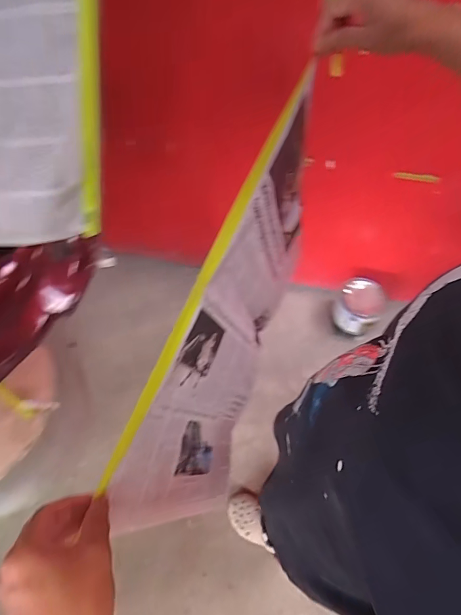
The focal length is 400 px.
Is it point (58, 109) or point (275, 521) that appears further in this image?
point (275, 521)

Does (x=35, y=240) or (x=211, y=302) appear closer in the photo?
(x=211, y=302)

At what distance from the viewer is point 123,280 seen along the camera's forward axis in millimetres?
1621

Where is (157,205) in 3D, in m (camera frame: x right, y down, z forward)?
(-0.254, -0.354, 1.389)

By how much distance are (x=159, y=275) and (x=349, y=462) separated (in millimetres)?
1490

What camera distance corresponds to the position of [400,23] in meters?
0.423

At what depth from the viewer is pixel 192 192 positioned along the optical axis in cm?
140.4

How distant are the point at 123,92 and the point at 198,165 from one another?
52.1 centimetres

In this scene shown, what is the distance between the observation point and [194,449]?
52.1 centimetres

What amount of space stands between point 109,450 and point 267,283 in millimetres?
1047

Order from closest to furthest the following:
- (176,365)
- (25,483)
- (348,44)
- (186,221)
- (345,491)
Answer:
(345,491), (176,365), (348,44), (25,483), (186,221)

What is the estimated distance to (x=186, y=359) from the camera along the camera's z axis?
416 mm

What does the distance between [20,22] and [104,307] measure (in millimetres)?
1262

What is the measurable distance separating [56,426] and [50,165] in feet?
3.420

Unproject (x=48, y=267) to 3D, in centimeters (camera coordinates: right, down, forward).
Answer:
(-24.3, -5.4, 53.4)

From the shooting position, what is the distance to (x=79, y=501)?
1.131 feet

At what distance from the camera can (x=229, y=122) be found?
115.4cm

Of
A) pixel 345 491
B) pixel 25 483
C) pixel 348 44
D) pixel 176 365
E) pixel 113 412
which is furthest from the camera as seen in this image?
pixel 113 412

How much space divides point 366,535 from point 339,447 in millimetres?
66

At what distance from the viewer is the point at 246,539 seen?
1.192 meters

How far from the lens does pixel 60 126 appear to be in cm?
46.4

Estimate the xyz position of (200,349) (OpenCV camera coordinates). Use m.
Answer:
(-0.032, 0.046, 0.433)

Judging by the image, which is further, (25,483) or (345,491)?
(25,483)
